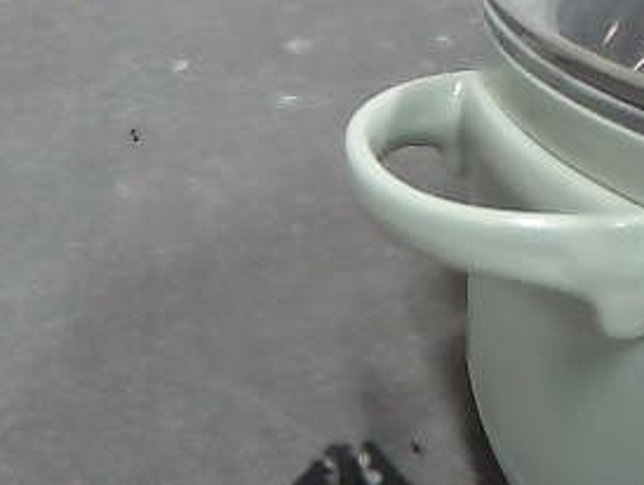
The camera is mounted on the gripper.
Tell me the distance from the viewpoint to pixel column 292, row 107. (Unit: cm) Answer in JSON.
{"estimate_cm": 52.6}

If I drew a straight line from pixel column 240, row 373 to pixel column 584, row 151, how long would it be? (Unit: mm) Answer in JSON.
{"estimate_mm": 189}

